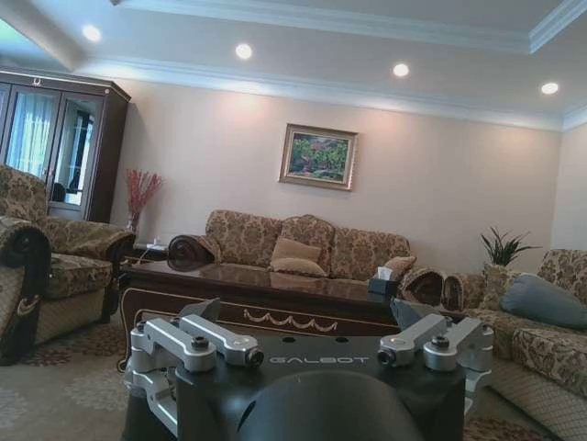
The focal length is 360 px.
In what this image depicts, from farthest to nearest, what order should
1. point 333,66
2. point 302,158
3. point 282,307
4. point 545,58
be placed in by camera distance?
point 302,158
point 333,66
point 545,58
point 282,307

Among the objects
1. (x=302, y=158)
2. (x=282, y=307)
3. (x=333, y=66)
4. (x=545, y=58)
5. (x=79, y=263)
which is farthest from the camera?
(x=302, y=158)

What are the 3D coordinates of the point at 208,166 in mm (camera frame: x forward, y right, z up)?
(3979, -888, 617)

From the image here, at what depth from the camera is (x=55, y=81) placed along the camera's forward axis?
3609mm

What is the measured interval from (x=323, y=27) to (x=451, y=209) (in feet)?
7.477

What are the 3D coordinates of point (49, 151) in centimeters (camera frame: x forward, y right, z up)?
(359.5, -241.2, 72.0)

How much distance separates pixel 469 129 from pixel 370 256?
1.857 meters

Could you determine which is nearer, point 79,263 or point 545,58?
point 79,263

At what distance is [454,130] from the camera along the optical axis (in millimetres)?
3933

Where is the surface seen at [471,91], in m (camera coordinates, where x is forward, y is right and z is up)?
(3.727, 1.914, 1.371)

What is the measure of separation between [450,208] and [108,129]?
3.717 metres

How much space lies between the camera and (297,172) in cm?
394.0

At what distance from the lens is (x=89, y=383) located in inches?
62.21

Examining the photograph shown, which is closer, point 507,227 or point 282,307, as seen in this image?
point 282,307

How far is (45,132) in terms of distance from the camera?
12.024 ft

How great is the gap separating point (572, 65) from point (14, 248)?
4.172 meters

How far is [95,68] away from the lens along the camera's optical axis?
4.069m

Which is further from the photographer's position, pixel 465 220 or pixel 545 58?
pixel 465 220

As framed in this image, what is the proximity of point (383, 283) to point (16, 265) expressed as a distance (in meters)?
1.844

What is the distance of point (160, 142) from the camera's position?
157.89 inches

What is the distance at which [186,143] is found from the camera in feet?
13.132

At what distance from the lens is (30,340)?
1.748m

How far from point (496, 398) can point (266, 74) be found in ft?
11.761
